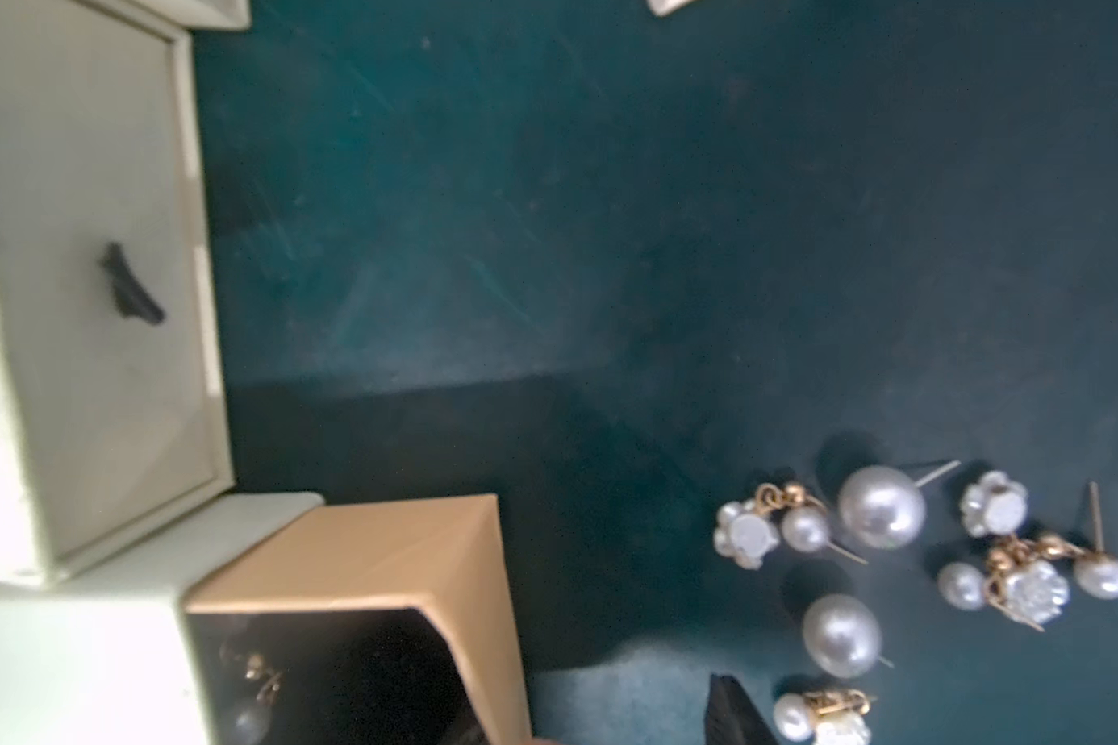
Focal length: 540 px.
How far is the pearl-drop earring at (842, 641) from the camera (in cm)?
9.6
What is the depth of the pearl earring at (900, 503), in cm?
9.1
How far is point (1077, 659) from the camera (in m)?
0.108
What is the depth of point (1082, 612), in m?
0.106
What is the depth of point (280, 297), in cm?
10.3
